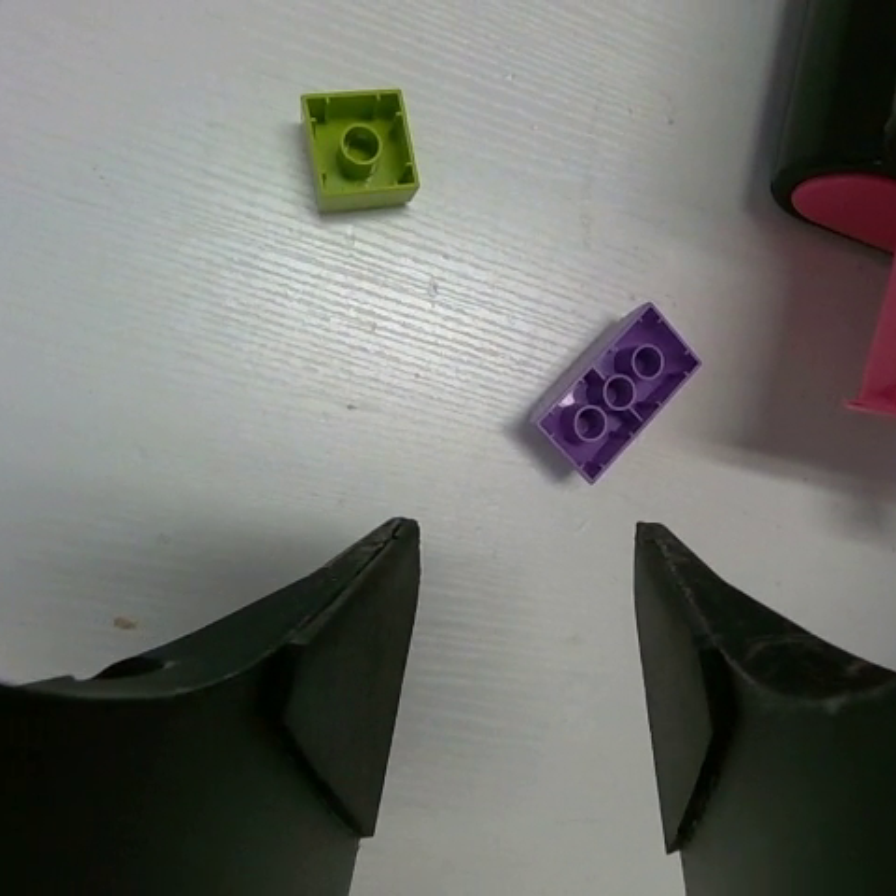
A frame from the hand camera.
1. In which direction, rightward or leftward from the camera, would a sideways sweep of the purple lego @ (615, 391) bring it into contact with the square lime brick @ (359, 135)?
Leftward
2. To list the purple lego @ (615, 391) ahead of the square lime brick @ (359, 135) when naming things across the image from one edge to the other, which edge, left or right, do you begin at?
Right
